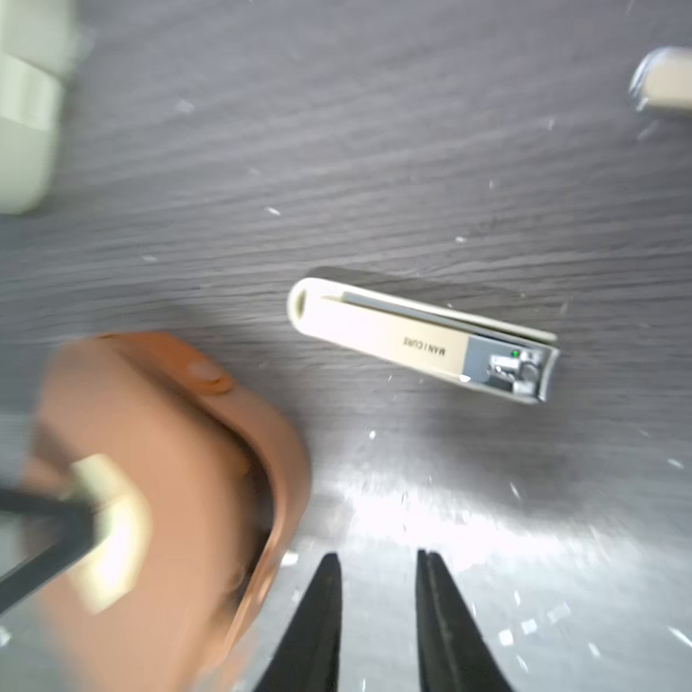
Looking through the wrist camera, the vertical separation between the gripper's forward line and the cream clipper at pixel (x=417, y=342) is 1.4 inches up.
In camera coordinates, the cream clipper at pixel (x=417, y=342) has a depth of 4.7 inches.
